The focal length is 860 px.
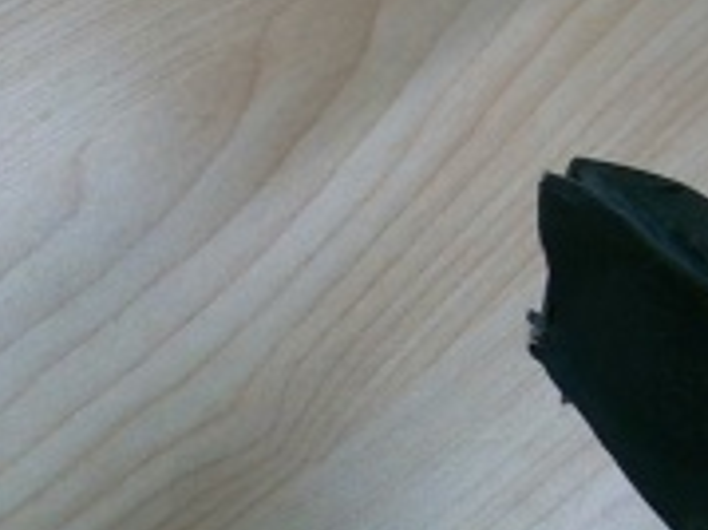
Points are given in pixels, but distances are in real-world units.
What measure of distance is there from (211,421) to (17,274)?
0.051m

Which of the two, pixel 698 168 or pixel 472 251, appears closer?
pixel 472 251

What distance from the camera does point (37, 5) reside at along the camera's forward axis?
0.648ft

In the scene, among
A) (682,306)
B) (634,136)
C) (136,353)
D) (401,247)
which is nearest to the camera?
(682,306)

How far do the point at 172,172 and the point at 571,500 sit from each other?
107 millimetres

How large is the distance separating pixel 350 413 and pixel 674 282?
99 mm

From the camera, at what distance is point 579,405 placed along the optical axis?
0.104m

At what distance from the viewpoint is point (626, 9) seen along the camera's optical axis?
233 millimetres

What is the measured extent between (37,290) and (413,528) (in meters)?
0.089

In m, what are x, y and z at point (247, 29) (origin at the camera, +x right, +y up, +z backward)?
(-0.026, 0.058, -0.207)

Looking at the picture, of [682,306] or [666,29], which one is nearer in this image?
[682,306]

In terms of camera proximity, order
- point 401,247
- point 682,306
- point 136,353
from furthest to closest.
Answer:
point 401,247 > point 136,353 > point 682,306

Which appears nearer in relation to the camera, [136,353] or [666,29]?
[136,353]

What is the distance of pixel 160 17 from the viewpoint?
0.203 meters

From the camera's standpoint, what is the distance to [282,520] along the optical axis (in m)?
0.167

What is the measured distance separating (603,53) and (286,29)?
7.9 cm

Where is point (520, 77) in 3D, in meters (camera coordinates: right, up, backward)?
(0.039, 0.046, -0.218)

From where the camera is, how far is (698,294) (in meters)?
0.085

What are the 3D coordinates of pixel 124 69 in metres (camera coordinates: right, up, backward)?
(-0.054, 0.046, -0.196)

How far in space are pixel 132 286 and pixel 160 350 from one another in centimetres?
1.5

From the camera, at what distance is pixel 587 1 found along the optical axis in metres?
0.231

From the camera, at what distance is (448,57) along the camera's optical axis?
0.216 metres

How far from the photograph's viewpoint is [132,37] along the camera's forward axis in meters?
0.200
